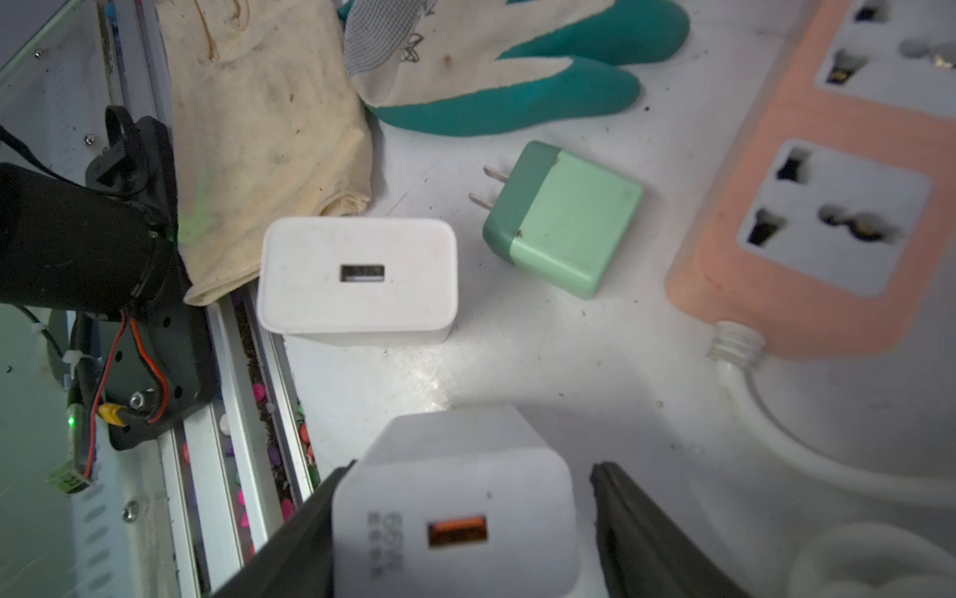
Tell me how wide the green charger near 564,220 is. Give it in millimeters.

Somewhere near 44mm.

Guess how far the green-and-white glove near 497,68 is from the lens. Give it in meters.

It's 0.138m away.

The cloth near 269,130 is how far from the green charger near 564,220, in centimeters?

It comes to 18.3cm.

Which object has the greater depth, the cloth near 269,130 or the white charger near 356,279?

It would be the cloth.

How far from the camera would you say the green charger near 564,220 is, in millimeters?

Roughly 116mm.

